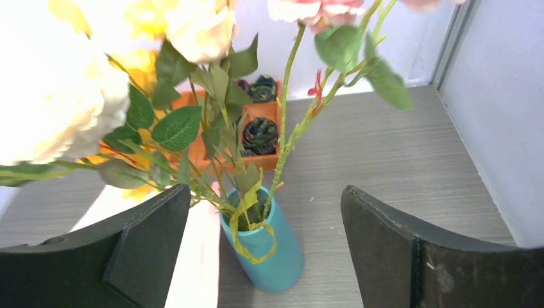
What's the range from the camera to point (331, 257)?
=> 48.7 cm
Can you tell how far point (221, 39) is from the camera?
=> 18.2 cm
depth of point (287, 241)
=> 38.2 cm
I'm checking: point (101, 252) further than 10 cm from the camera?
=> no
